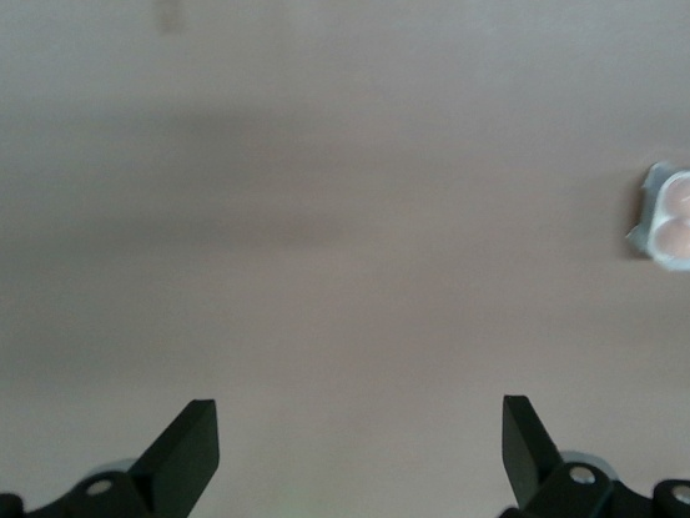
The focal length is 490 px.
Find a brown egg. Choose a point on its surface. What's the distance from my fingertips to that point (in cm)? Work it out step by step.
Where the fingertips would meet: at (362, 406), depth ≈ 16.4 cm
Brown egg: at (686, 196), depth ≈ 47.8 cm
Forward = object depth − fingertip depth = 47.8 − 16.4 = 31.4 cm
Right of the fingertips ≈ 30.3 cm
Down from the fingertips ≈ -8.9 cm
Total distance = √(forward² + right² + down²) = √(31.4² + 30.3² + (-8.9)²) = 44.5 cm
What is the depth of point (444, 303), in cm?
55.1
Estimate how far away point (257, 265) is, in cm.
51.4
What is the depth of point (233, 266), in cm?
51.2
